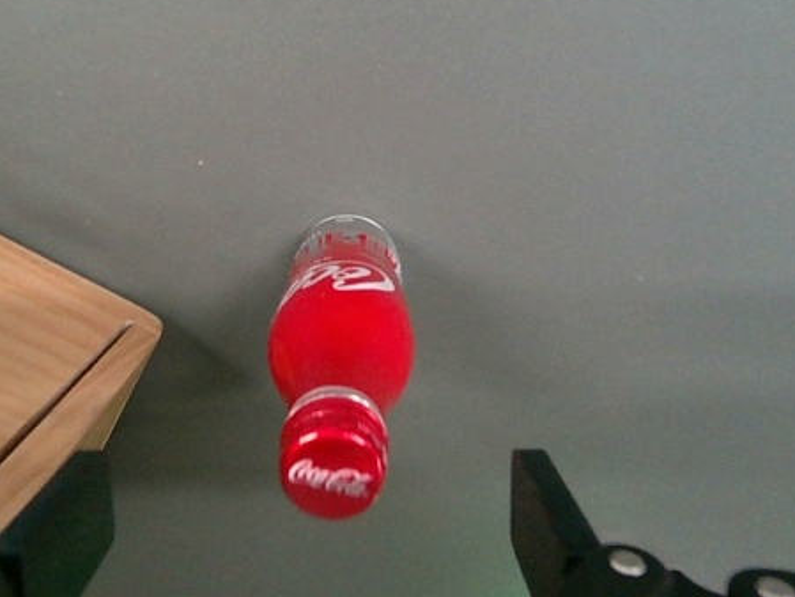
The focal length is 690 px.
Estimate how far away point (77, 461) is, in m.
0.133
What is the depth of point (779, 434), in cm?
37.1
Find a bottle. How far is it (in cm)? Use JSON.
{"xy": [340, 344], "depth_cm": 21.3}
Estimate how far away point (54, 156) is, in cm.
33.0
